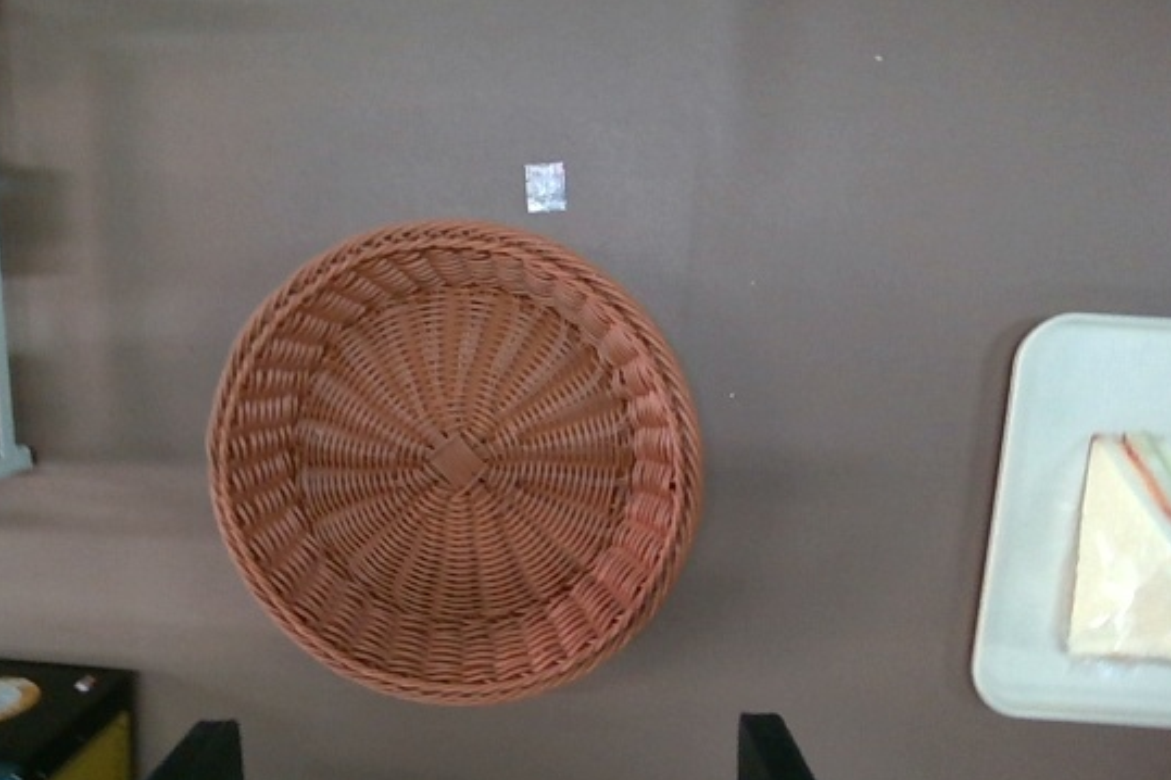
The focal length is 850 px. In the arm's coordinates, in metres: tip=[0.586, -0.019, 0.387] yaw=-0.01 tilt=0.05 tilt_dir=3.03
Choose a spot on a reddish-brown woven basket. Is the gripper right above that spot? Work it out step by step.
Reddish-brown woven basket: at (457, 435)
Where the gripper would land: (552, 409)
Gap right in the picture ≈ -0.061 m
Gap up in the picture ≈ -0.018 m
Picture right, in the arm's axes = (cos(yaw), sin(yaw)) = (cos(-0.01), sin(-0.01)) = (1.000, -0.010)
Picture up, in the arm's axes = (-sin(yaw), cos(yaw)) = (0.010, 1.000)
Move = gap right * picture right + gap up * picture up = -0.061 * (1.000, -0.010) + (-0.018) * (0.010, 1.000) = (-0.061, -0.017) m
New position = tip + move = (0.586, -0.019) + (-0.061, -0.017) = (0.525, -0.036) m
Distance to move = sqrt((-0.061)^2 + (-0.017)^2) = 0.063 m
Lined up (within 0.02 m)? 0.063 >= 0.02, so no
